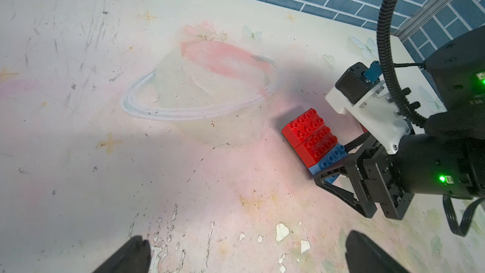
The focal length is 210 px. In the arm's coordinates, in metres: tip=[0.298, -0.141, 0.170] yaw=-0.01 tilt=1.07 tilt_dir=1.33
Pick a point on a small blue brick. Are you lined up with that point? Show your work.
Small blue brick: at (317, 168)
Spot straight below the gripper: (190, 250)
Gap right in the image: about 0.154 m
Gap up in the image: about 0.091 m
Image right, in the arm's axes = (cos(yaw), sin(yaw)) = (cos(-0.01), sin(-0.01)) = (1.000, -0.010)
Image up, in the arm's axes = (-sin(yaw), cos(yaw)) = (0.010, 1.000)
Move = gap right * image right + gap up * image up = 0.154 * (1.000, -0.010) + 0.091 * (0.010, 1.000) = (0.155, 0.089) m
Goal = tip + move = (0.298, -0.141) + (0.155, 0.089) = (0.453, -0.052) m
Length of the move = sqrt(0.155^2 + 0.089^2) = 0.179 m
Lined up (within 0.02 m)? 0.179 >= 0.02, so no
